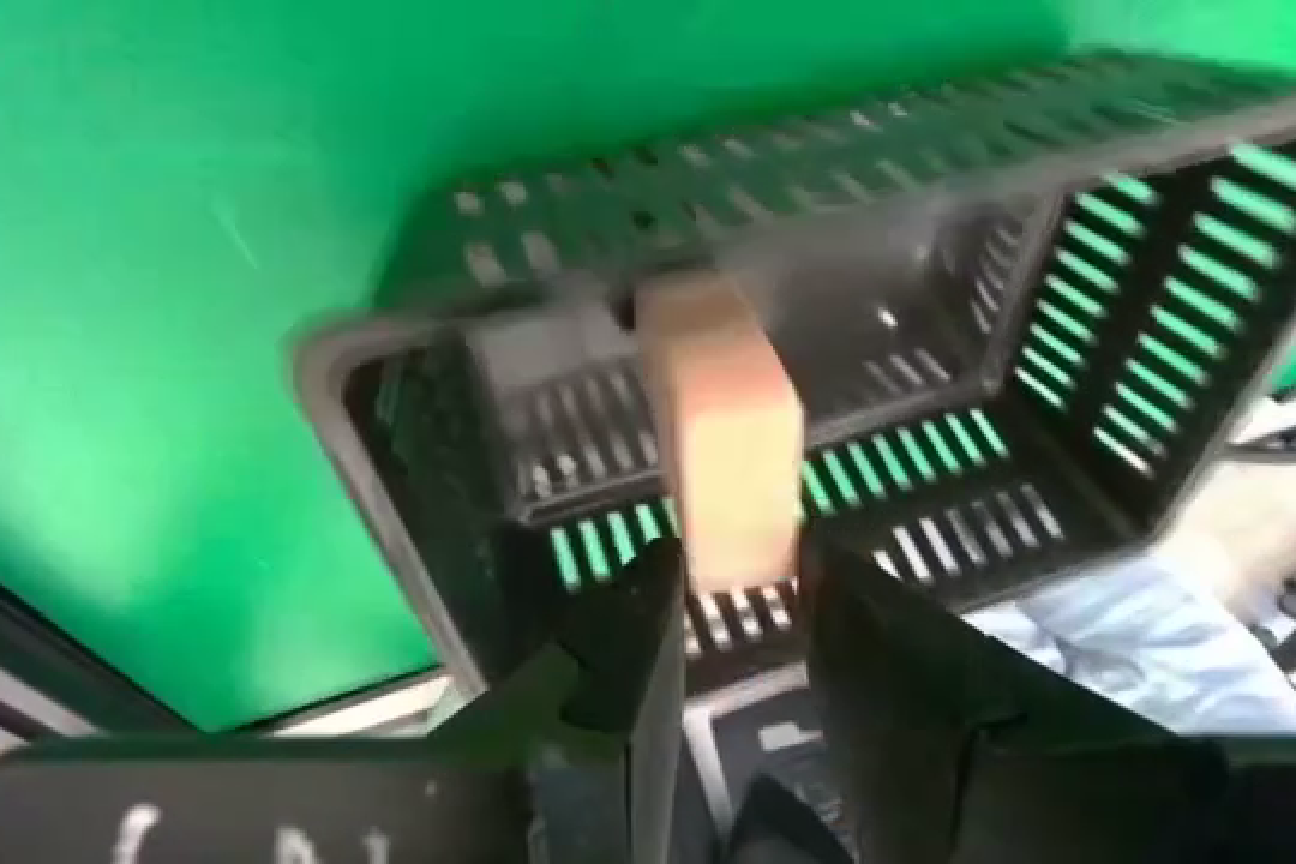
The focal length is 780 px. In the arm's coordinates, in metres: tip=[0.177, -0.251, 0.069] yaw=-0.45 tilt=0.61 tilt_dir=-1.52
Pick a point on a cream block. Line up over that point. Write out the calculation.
Cream block: at (716, 433)
Where the gripper would land: (736, 574)
Gap right in the picture: about -0.003 m
Gap up in the picture: about 0.026 m
Picture right, in the arm's axes = (cos(yaw), sin(yaw)) = (cos(-0.45), sin(-0.45)) = (0.900, -0.435)
Picture up, in the arm's axes = (-sin(yaw), cos(yaw)) = (0.435, 0.900)
Move = gap right * picture right + gap up * picture up = -0.003 * (0.900, -0.435) + 0.026 * (0.435, 0.900) = (0.009, 0.025) m
Goal = tip + move = (0.177, -0.251) + (0.009, 0.025) = (0.186, -0.226) m
Length of the move = sqrt(0.009^2 + 0.025^2) = 0.027 m
Lined up to begin with (within 0.02 m)? 0.027 >= 0.02, so no
